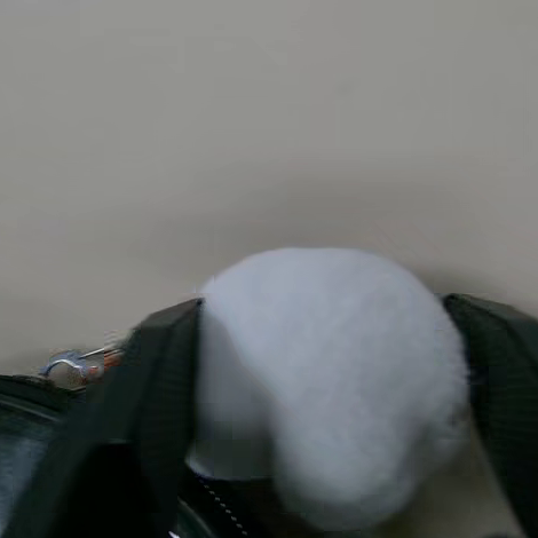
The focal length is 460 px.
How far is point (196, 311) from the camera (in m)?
0.088
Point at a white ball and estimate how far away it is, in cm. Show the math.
Location: (334, 386)
Endpoints: (320, 526), (342, 250)
Size in pixels = sqrt((342 - 320)**2 + (526 - 250)**2) = 277 px
Physical size ~ 4.9 cm
Distance = focal length * physical size / size in pixels = 460 * 4.9 / 277 = 8.1 cm
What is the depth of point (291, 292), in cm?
8.3
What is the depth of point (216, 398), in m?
0.084
